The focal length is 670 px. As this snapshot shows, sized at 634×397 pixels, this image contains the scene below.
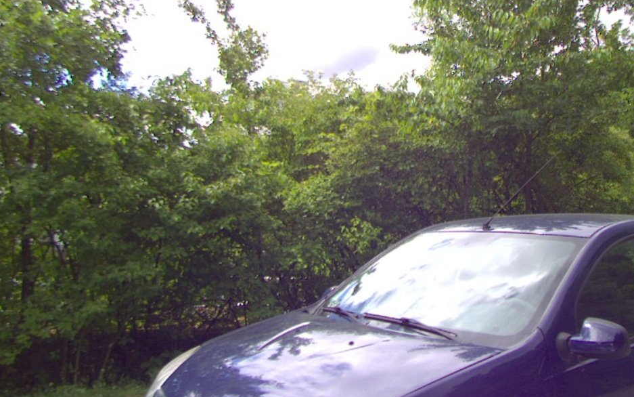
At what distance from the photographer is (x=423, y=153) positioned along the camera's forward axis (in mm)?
9569

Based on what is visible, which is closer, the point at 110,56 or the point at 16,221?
the point at 16,221

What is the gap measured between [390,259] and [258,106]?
7.27m

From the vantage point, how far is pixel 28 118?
19.8 feet

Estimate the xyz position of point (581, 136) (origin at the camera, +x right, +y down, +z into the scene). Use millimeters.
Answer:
(4016, -905, 9864)

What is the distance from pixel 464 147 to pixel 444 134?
2.93 feet

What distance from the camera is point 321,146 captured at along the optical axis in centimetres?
919

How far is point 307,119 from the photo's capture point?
951 cm

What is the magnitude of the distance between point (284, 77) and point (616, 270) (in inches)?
407

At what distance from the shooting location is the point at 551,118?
9.58 metres

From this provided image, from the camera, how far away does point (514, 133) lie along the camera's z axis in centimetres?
981

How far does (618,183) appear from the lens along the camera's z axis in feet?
40.2

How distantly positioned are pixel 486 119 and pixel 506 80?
89 centimetres

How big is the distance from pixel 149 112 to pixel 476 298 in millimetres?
4805

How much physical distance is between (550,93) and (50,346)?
7.51m

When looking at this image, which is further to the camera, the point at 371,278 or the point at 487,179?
the point at 487,179

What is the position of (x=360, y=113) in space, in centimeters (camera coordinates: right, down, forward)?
(56, -100, 829)

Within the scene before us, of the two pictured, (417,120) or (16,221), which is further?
(417,120)

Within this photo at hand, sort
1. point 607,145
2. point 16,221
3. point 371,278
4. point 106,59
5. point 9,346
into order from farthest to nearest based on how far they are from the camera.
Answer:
point 607,145 > point 106,59 > point 9,346 > point 16,221 > point 371,278

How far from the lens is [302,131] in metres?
9.61

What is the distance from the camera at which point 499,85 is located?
28.1ft

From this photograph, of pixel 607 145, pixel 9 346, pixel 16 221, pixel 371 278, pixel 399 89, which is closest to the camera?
pixel 371 278

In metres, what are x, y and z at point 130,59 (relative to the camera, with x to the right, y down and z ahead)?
(-2.15, -1.56, 8.18)
